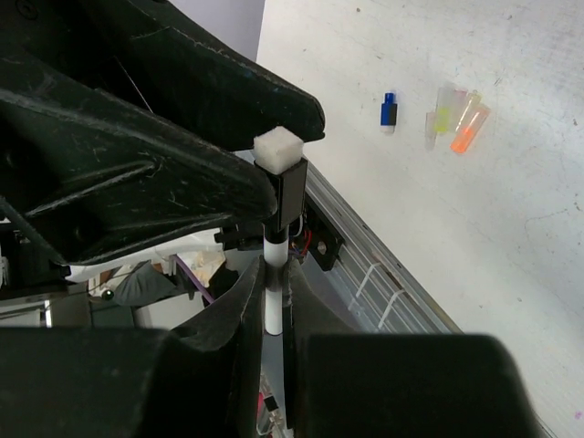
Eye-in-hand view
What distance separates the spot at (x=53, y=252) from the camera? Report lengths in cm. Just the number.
11.9
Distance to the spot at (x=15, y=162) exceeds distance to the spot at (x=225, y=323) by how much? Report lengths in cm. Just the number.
2.8
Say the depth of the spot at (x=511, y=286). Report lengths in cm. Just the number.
29.5
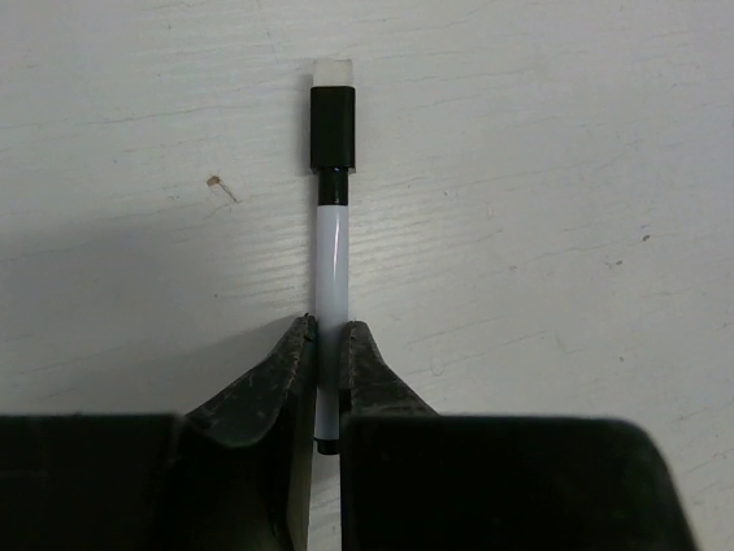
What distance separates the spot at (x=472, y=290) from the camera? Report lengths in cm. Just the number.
16.6
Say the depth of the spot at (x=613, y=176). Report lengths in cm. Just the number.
18.2
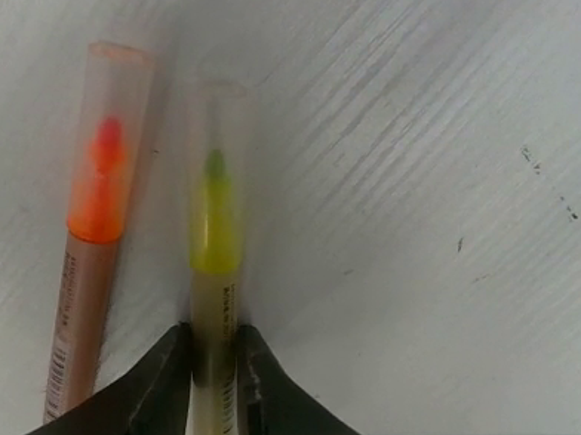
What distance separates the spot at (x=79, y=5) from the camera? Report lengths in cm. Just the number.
11.0
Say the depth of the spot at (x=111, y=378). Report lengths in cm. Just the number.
14.8
